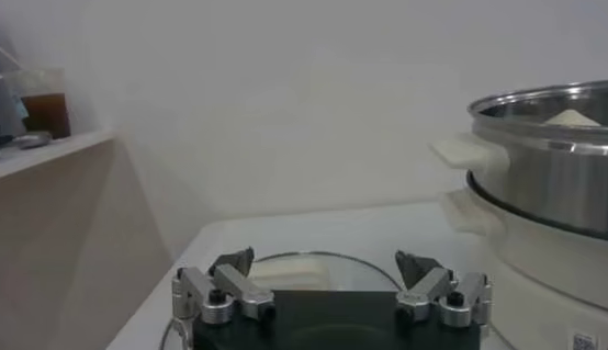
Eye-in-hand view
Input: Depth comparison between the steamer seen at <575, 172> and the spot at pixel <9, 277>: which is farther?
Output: The spot at pixel <9, 277>.
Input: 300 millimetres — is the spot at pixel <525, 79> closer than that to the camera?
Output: No
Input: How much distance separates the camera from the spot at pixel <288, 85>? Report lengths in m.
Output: The camera is 0.662 metres from the spot at pixel <288, 85>.
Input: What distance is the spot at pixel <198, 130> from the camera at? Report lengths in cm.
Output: 70.2 centimetres from the camera.
